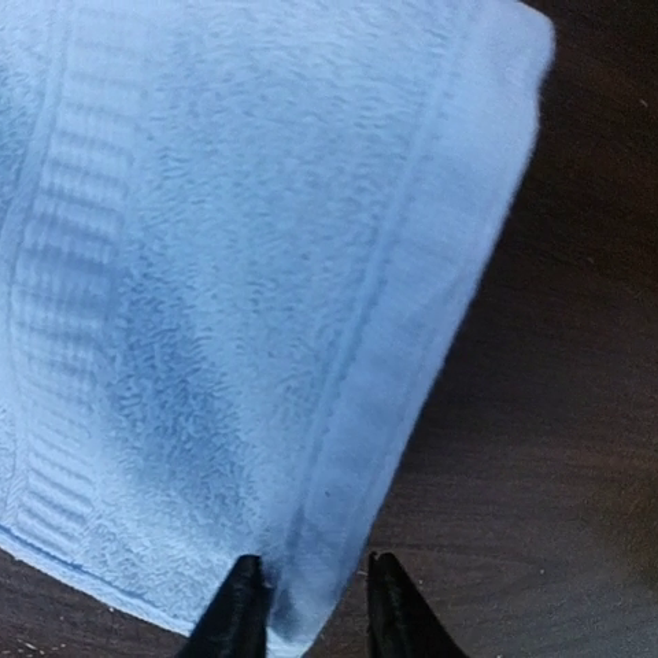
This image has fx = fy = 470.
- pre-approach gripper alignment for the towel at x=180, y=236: left: 2.7 cm / up: 6.8 cm
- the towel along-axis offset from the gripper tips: 2.4 cm
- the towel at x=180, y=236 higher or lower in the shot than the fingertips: higher
